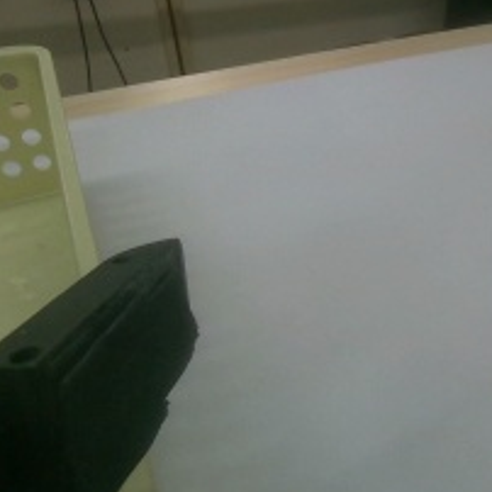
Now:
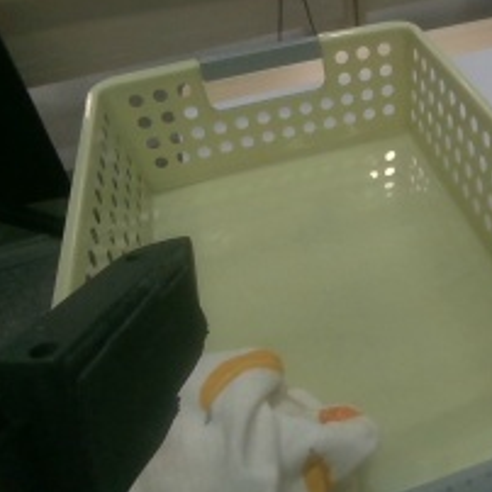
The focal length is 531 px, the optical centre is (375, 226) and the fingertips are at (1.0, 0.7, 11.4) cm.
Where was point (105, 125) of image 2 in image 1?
out of view
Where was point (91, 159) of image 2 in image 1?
out of view
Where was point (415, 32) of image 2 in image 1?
[39, 57]
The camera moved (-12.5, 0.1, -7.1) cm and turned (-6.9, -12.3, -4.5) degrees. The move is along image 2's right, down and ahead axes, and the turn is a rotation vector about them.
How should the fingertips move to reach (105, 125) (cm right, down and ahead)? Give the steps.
In image 1: out of view, so can't triangulate
Depth ≈ 30.8 cm
Right of the camera = (x − centre x) × depth / focal length = (105 − 375) × 30.8 / 531 = -15.7 cm
Down from the camera = (y − centre y) × depth / focal length = (125 − 226) × 30.8 / 531 = -5.9 cm
From the fingertips = (right, down, depth) − fingertips = (-15.7, -5.9, 30.8) − (1.0, 0.7, 11.4) = (-16.7, -6.6, 19.4) cm
If I closed now, would that point be between the fingertips? no
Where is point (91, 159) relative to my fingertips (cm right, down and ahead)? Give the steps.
In image 1: out of view, so can't triangulate
Depth ≈ 26.8 cm
Right of the camera ≈ -14.5 cm
Down from the camera ≈ -3.4 cm
From the fingertips = (right, down, depth) − fingertips = (-14.5, -3.4, 26.8) − (1.0, 0.7, 11.4) = (-15.5, -4.1, 15.4) cm
If I closed now, would that point be between the fingertips? no
